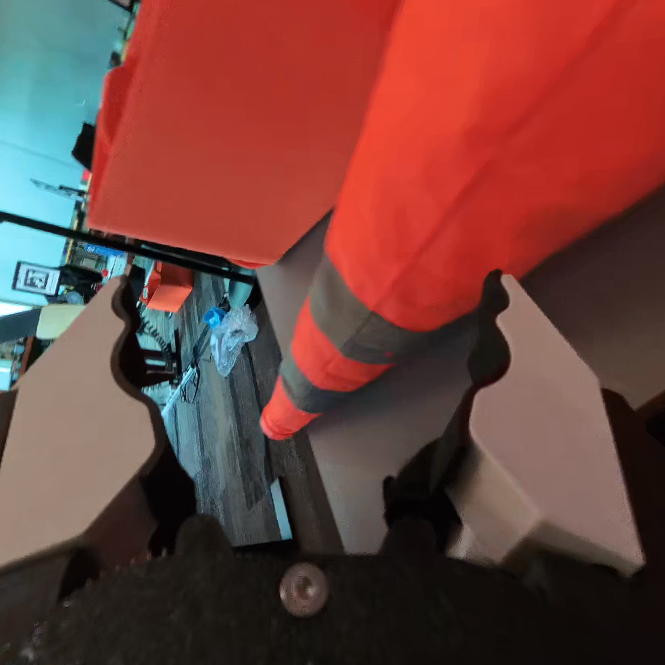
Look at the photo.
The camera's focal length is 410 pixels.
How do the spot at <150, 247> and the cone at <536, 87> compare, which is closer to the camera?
cone at <536, 87>
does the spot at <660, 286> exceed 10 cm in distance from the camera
yep
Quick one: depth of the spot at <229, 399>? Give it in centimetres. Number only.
233.8
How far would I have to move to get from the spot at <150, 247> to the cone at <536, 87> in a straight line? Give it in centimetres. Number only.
260.7
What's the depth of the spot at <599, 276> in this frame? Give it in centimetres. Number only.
27.4
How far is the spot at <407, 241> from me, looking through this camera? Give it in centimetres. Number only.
23.3
